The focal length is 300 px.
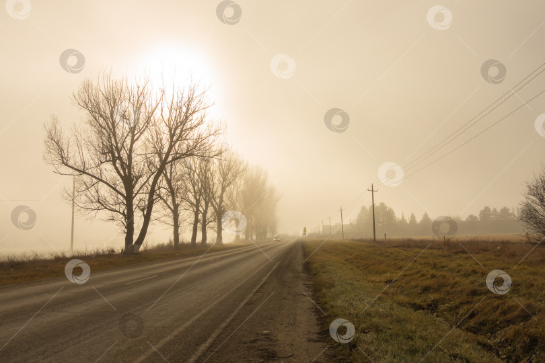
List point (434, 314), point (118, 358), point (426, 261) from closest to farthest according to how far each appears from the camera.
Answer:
1. point (118, 358)
2. point (434, 314)
3. point (426, 261)

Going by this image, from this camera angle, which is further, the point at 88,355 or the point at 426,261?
the point at 426,261

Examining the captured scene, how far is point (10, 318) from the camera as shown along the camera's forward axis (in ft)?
19.8

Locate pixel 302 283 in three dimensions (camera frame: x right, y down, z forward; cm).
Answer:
(125, 425, 1230)

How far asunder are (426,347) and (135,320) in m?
5.59

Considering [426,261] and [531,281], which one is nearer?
[531,281]

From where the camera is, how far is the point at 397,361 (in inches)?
176

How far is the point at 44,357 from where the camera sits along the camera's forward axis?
4.11 m

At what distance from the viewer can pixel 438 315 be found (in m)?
8.34

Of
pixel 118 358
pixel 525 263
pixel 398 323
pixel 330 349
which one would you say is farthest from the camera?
pixel 525 263

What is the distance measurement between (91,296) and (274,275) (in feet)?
25.5

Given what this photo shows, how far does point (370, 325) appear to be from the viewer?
20.5ft

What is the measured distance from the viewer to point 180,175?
101 ft

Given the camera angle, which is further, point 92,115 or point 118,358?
point 92,115

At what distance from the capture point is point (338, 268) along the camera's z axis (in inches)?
680

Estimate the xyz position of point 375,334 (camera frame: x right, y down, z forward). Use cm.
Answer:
(197, 294, 567)

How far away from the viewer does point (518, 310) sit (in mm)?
7043

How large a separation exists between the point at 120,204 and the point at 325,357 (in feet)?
78.8

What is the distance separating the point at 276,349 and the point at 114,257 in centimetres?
1996

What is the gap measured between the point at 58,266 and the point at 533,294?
20.3 meters

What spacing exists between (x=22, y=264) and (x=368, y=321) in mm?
18474

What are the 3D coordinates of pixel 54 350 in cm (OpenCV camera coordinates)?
(-323, 251, 437)

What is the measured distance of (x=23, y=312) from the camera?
660cm
